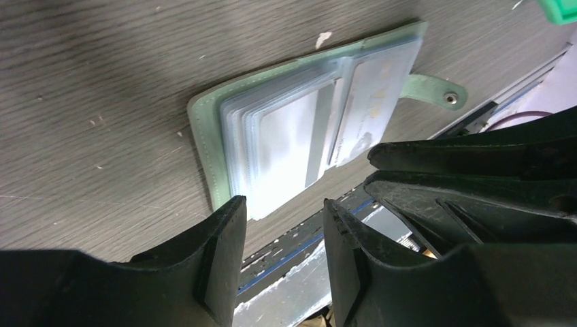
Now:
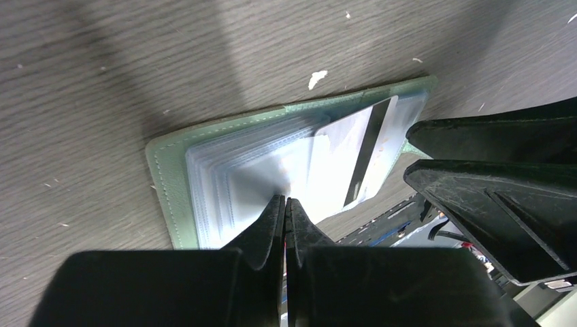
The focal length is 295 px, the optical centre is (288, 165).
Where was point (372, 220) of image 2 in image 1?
[352, 189]
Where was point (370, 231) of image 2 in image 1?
[350, 201]
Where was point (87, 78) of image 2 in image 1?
[143, 16]
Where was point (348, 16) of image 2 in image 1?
out of view
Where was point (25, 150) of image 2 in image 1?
[80, 84]
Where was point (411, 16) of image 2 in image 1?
out of view
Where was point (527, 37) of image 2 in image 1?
[483, 18]
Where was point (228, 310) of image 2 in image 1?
on the gripper
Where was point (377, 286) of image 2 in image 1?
on the gripper
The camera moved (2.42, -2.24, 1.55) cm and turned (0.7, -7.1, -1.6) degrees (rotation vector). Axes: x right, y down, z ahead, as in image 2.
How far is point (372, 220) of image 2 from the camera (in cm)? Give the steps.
In image 1: (352, 189)
Lens distortion: small
Corrected for the turn = (352, 189) rotated by (-0.7, 7.1, 1.6) degrees = (391, 196)
Shift in y = 196 − 220 = -24 px
Pixels from centre = 196 − 165 = 31 px
Depth = (focal length × move down − pixels from centre × move ahead) ÷ shift = (295 × (-2.24) − 31 × 1.55) ÷ (-24) = (-660.8 − 48.05) ÷ (-24) = -708.85 ÷ (-24) = 29.5 cm
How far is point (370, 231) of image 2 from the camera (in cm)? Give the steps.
In image 1: (350, 201)
Lens distortion: small
Corrected for the turn = (350, 201) rotated by (-0.7, 7.1, 1.6) degrees = (388, 208)
Shift in y = 208 − 231 = -23 px
Pixels from centre = 208 − 165 = 43 px
Depth = (focal length × move down − pixels from centre × move ahead) ÷ shift = (295 × (-2.24) − 43 × 1.55) ÷ (-23) = (-660.8 − 66.65) ÷ (-23) = -727.45 ÷ (-23) = 31.6 cm
